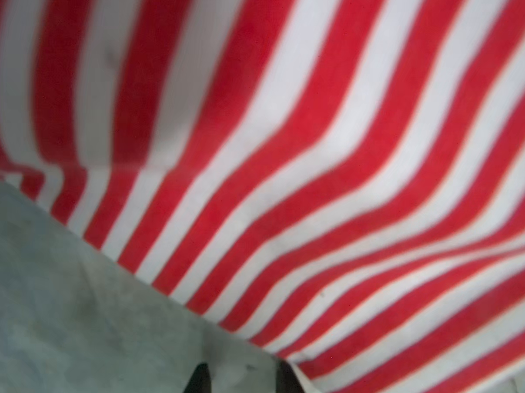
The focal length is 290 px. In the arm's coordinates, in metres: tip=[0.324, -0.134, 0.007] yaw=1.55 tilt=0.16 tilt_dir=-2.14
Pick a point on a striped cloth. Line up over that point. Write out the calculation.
Striped cloth: at (454, 63)
Going straight down, the gripper lands at: (238, 367)
Error right in the image ~ 0.038 m
Error up in the image ~ 0.085 m
Image right, in the arm's axes = (cos(yaw), sin(yaw)) = (cos(1.55), sin(1.55)) = (0.021, 1.000)
Image up, in the arm's axes = (-sin(yaw), cos(yaw)) = (-1.000, 0.021)
Move = error right * image right + error up * image up = 0.038 * (0.021, 1.000) + 0.085 * (-1.000, 0.021) = (-0.084, 0.040) m
Goal = tip + move = (0.324, -0.134) + (-0.084, 0.040) = (0.240, -0.094) m
Distance to move = sqrt((-0.084)**2 + 0.040**2) = 0.093 m
Already lined up (within 0.02 m)? 0.093 >= 0.02, so no
